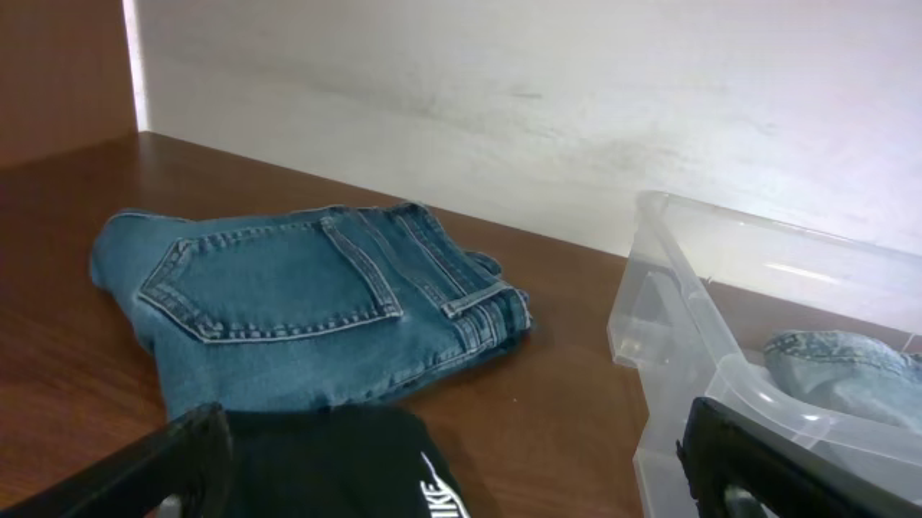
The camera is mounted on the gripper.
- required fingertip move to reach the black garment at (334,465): 0.066 m left; 0.130 m down; 0.099 m forward
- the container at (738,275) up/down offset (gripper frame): 0.127 m down
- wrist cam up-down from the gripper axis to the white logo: 0.141 m down
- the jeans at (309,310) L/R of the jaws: left
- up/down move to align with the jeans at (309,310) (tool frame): 0.095 m down
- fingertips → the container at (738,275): 0.416 m
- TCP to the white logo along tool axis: 0.090 m
